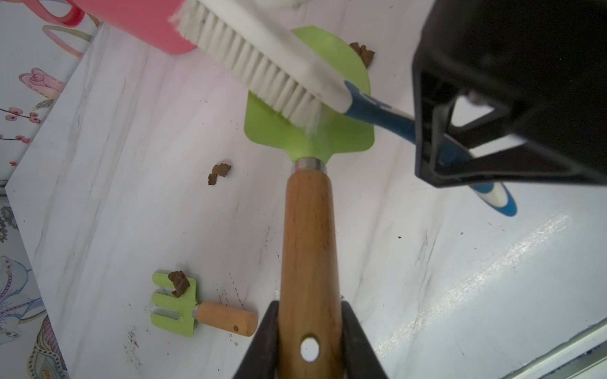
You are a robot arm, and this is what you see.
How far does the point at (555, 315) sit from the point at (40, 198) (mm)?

Somewhere around 778 millimetres.

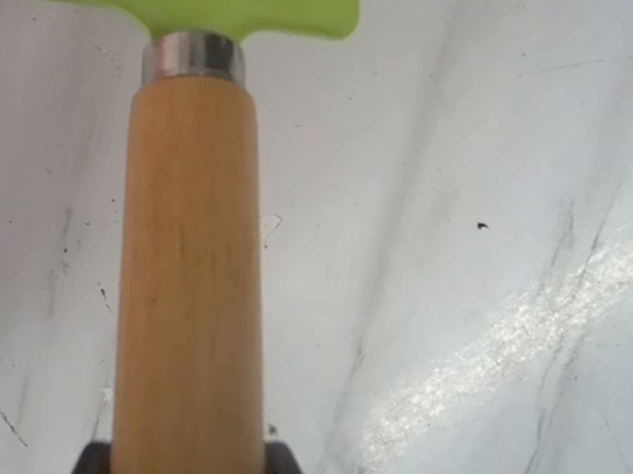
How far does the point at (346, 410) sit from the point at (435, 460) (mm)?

Somewhere around 32 millimetres.

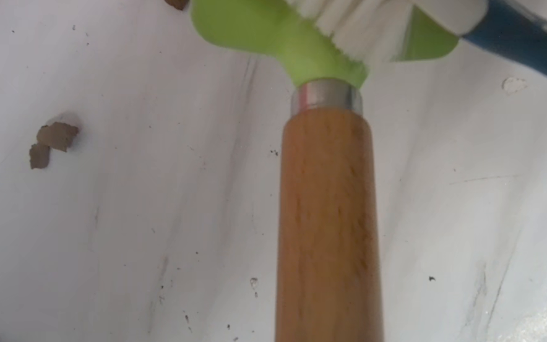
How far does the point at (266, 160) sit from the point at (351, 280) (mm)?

Somewhere around 144 millimetres.

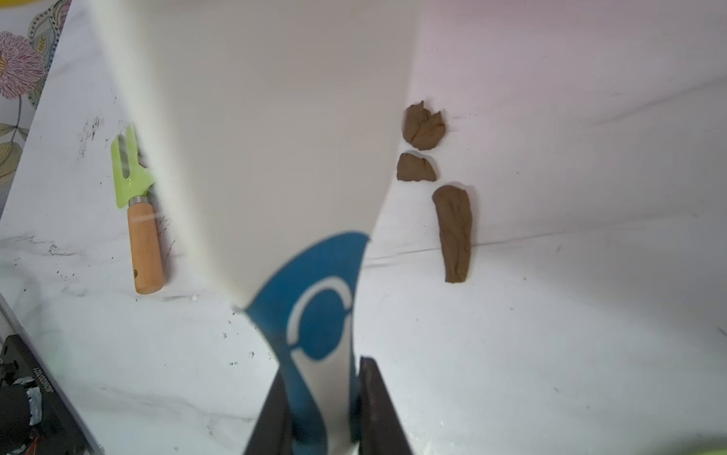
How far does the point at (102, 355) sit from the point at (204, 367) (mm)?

Somewhere around 145 millimetres.

